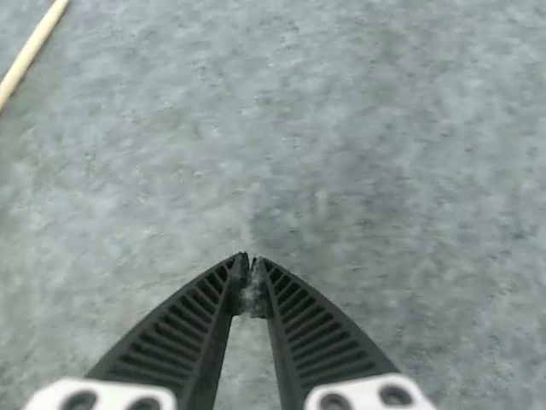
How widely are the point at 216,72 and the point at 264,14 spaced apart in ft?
0.121

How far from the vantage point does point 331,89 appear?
6.89 inches

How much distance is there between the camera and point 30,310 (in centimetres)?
16.9

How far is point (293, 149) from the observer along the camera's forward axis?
171 millimetres

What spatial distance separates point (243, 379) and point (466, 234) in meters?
0.107

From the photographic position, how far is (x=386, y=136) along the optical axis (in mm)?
168

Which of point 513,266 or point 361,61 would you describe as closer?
point 513,266

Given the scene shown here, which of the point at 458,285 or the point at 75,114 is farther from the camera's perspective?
the point at 75,114

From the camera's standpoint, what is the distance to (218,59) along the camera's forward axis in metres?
0.184

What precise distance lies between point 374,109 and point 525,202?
0.237ft

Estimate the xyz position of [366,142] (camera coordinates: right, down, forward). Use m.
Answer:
(0.037, -0.028, 0.168)

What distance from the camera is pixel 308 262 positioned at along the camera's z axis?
0.526 ft

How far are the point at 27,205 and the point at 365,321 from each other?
161 mm

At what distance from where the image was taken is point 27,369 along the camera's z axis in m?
0.164

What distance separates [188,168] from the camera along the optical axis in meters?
0.175

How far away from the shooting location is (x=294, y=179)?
0.551 ft

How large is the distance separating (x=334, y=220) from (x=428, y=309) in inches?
1.99

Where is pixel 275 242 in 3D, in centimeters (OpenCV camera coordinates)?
(-0.2, 1.5, 16.3)

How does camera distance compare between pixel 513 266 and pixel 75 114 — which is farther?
pixel 75 114

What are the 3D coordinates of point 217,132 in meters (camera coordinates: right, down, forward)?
(-0.029, -0.034, 0.177)

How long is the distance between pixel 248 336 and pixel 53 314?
0.087 m
